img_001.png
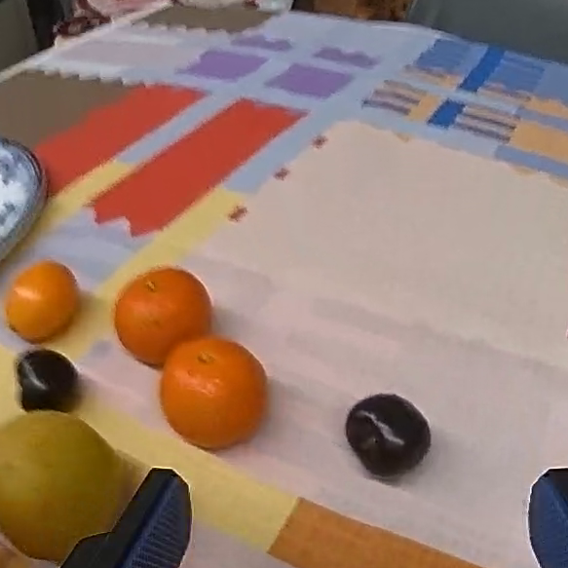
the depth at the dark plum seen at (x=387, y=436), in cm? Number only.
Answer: 19.8
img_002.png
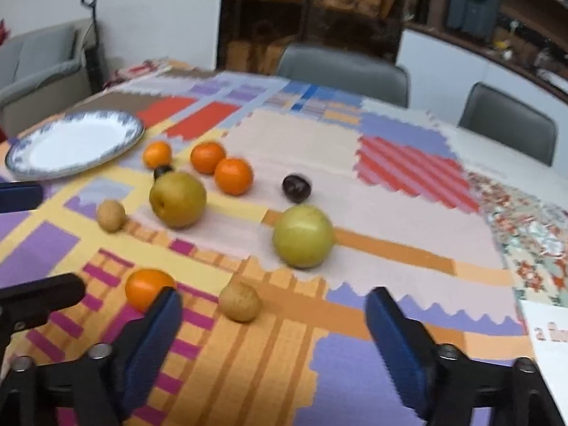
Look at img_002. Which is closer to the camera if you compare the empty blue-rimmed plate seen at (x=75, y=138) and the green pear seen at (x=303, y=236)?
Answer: green pear
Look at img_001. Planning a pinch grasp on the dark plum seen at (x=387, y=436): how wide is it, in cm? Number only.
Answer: 2.7
